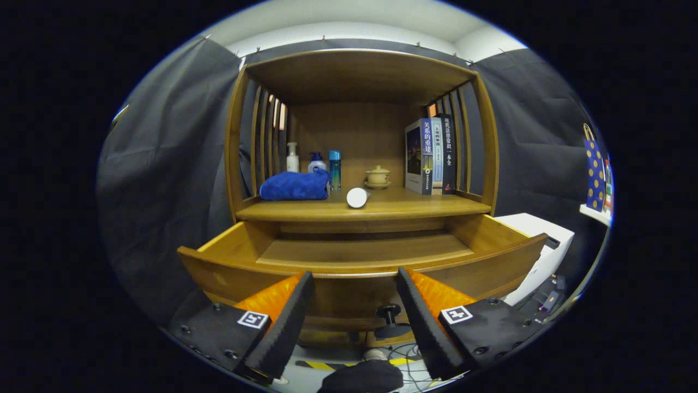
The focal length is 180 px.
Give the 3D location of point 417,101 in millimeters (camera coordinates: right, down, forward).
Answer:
(246, -455, 550)

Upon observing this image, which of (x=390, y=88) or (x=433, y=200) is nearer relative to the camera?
(x=433, y=200)

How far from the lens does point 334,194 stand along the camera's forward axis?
512 millimetres

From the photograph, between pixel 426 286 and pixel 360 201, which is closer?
pixel 426 286

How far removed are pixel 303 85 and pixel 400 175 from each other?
514mm

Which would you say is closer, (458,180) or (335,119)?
(458,180)

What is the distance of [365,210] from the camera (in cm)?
33.9

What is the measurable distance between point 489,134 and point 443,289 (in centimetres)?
38.9

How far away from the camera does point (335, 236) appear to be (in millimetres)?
486

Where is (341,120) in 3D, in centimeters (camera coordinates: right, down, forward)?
(-4.9, -36.8, 61.5)

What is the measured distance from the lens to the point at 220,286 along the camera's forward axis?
0.498 ft

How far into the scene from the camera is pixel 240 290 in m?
0.15

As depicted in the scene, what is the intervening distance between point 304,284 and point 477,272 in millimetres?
184

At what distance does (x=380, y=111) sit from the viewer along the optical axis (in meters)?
0.61

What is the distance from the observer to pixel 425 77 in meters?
0.35

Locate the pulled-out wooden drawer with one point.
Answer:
(360, 267)

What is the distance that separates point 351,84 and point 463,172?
1.505 feet

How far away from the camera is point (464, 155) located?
439 mm

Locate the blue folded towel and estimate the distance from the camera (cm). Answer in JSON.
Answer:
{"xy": [294, 186], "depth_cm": 41.9}
